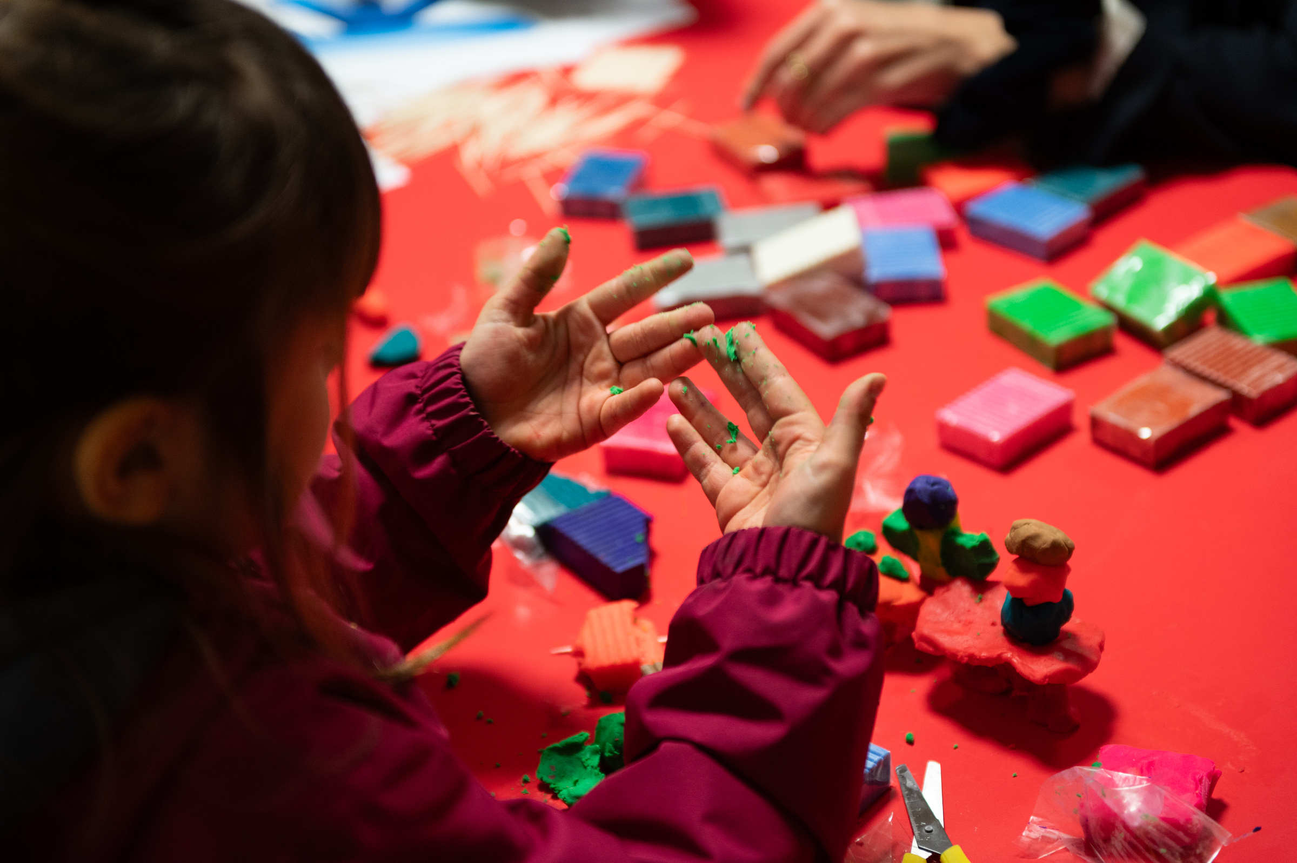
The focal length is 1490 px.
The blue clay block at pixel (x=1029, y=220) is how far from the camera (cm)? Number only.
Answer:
87.3
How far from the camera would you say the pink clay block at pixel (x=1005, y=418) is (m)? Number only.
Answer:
0.721
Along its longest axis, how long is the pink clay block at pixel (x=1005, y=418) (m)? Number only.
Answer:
0.069
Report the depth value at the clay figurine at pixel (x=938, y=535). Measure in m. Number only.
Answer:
0.629
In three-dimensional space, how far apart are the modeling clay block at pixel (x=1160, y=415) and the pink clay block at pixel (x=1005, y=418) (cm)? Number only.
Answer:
7.1
